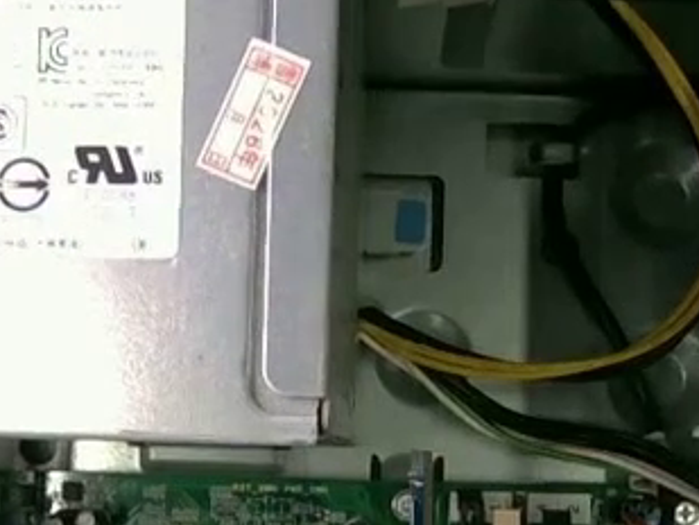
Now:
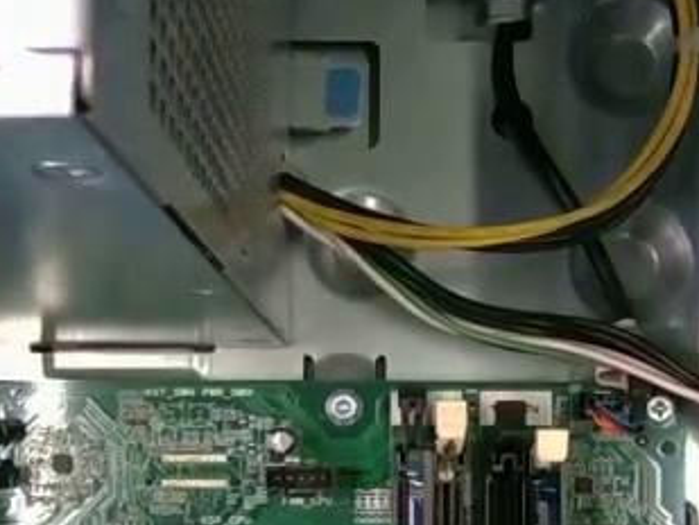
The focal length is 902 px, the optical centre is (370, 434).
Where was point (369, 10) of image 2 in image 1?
[436, 148]
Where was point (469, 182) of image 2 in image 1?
[521, 303]
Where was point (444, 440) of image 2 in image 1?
out of view
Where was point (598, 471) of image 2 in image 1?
out of view
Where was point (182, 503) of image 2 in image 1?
out of view
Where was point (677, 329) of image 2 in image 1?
out of view
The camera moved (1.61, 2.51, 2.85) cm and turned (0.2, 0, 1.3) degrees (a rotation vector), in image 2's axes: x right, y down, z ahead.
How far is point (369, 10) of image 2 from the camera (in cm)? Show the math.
In image 1: (436, 148)
Lens distortion: small
With the camera's turn undone = (436, 148) rotated by (-0.2, 0, -1.3) degrees = (429, 150)
Disparity in y = 150 - 10 = 140 px
Pixels from centre = 150 - 434 = -284 px
Depth = (focal length * move down - pixels from centre * move ahead) / disparity = (902 * 2.51 - (-284) * 2.85) / 140 = (2264.02 - (-809.4)) / 140 = 3073.42 / 140 = 22.0 cm
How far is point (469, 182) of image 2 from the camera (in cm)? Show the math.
In image 1: (521, 303)
Lens distortion: small
With the camera's turn undone = (521, 303) rotated by (-0.2, 0, -1.3) degrees = (518, 303)
Disparity in y = 303 - 182 = 121 px
Pixels from centre = 303 - 434 = -131 px
Depth = (focal length * move down - pixels from centre * move ahead) / disparity = (902 * 2.51 - (-131) * 2.85) / 121 = (2264.02 - (-373.35)) / 121 = 2637.37 / 121 = 21.8 cm
